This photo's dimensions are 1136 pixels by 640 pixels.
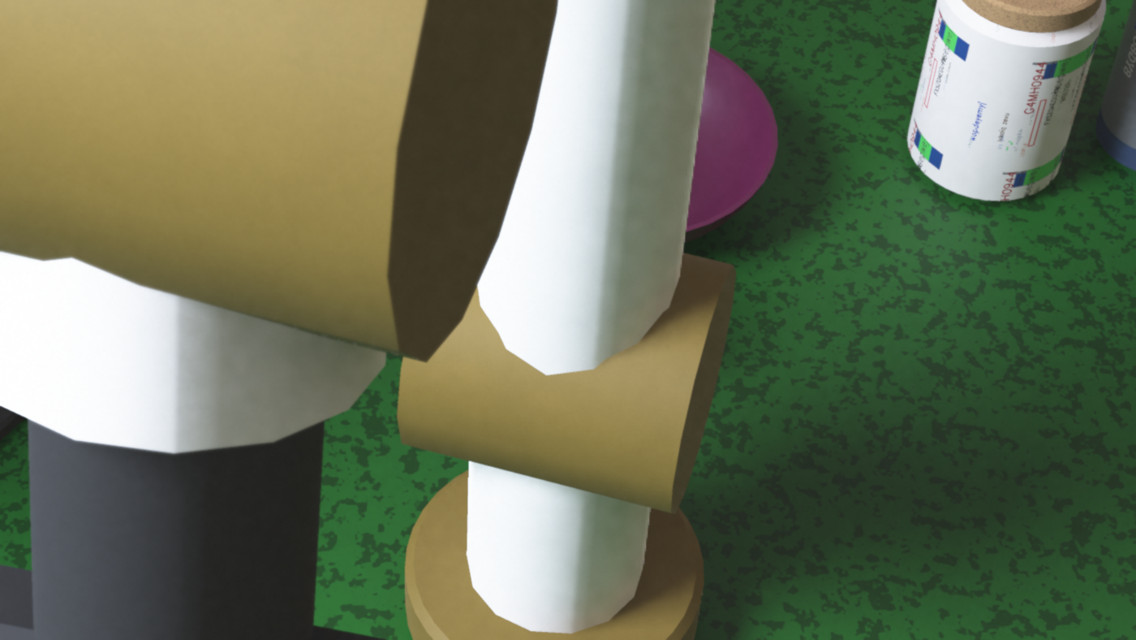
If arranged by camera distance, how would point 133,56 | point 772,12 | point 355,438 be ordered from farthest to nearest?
point 772,12 → point 355,438 → point 133,56

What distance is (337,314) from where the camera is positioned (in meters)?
0.36

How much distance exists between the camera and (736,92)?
121.8cm

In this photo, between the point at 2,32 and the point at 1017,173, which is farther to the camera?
the point at 1017,173

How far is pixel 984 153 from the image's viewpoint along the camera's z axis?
118.8 cm

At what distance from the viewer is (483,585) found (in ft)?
3.17

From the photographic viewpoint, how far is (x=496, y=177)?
0.41 m

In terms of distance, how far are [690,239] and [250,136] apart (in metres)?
0.82

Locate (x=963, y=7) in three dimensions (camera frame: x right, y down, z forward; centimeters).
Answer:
(21.1, -16.7, 114.2)

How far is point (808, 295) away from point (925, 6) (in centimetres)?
26.8

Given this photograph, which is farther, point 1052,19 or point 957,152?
point 957,152

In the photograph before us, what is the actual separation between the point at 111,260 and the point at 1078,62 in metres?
0.87

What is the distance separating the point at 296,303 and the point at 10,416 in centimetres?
74.8

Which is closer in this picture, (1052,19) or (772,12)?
(1052,19)

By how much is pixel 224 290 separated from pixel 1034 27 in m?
0.83

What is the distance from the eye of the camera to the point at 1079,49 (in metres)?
1.14

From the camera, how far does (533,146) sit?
0.76m

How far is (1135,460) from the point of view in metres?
1.09

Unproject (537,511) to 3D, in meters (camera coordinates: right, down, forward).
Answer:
(-0.013, 0.080, 0.900)

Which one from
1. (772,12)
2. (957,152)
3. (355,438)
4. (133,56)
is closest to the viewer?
(133,56)

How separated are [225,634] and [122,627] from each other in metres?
0.02

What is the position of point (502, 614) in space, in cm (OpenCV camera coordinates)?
(-3.0, 13.3, 96.7)

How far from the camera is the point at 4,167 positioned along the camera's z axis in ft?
1.15
